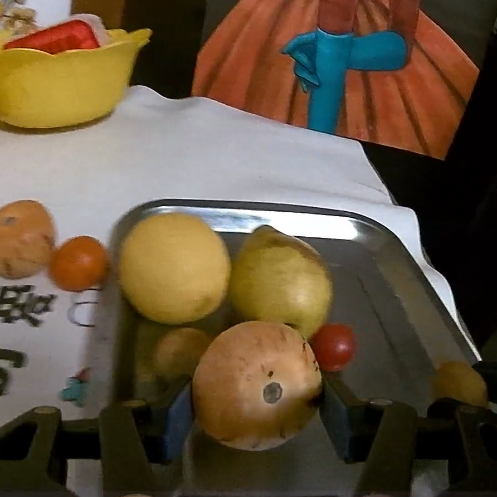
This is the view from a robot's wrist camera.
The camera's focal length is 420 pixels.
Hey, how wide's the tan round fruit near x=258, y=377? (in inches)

approximately 2 inches

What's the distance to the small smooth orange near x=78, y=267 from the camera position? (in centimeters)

approximately 21 centimeters

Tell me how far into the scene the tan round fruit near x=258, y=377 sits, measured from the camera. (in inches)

approximately 5 inches

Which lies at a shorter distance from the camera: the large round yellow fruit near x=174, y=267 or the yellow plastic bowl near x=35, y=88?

the large round yellow fruit

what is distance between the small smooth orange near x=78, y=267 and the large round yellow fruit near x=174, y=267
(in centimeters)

approximately 6 centimeters

